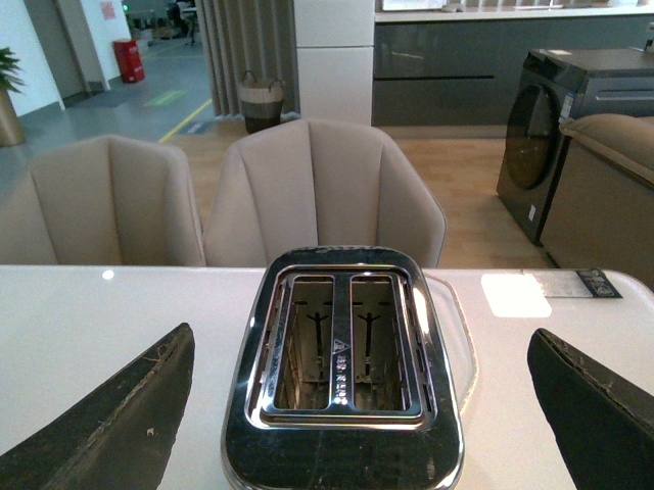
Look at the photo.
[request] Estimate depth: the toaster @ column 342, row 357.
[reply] 300 mm.
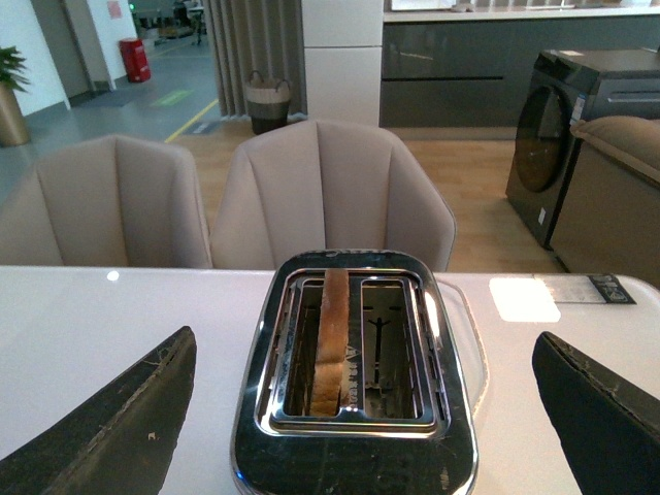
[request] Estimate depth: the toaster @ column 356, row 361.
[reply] 300 mm.
